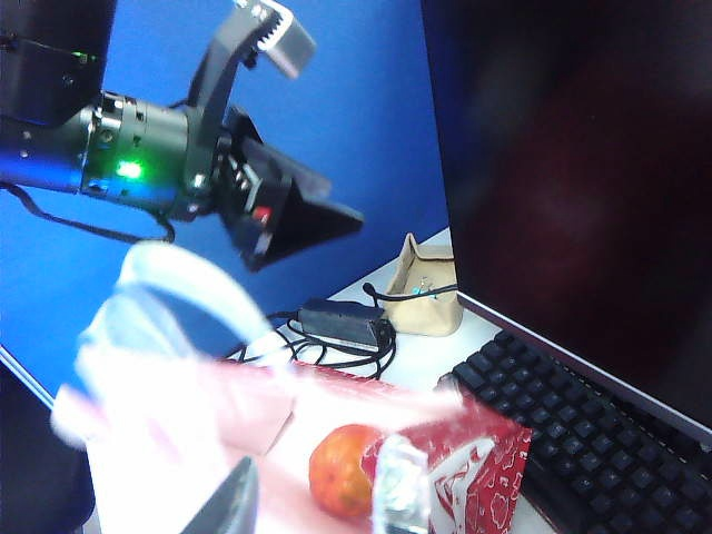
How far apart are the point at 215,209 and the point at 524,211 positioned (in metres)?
0.198

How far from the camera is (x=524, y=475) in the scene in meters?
0.438

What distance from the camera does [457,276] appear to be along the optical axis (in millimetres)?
444

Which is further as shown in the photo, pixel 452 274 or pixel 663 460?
pixel 452 274

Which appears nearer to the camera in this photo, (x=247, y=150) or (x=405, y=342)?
(x=247, y=150)

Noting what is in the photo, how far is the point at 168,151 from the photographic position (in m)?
0.267

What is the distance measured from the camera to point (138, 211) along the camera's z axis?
51.2cm

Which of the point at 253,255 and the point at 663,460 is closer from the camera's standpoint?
the point at 253,255

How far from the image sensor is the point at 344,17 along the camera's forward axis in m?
0.539

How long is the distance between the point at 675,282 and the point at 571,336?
0.347ft

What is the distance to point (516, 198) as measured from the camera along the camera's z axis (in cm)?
33.6

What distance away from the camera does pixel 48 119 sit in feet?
0.764

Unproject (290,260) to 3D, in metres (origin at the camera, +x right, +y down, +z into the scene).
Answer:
(-0.092, -0.006, 0.652)

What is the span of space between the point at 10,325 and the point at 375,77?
18.39 inches

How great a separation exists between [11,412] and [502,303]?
112.0 centimetres

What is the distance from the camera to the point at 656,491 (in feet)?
1.281

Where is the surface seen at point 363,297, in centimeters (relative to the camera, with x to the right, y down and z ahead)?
(0.1, 4.4, 69.5)

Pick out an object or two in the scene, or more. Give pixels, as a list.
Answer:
- round glossy orange (339,468)
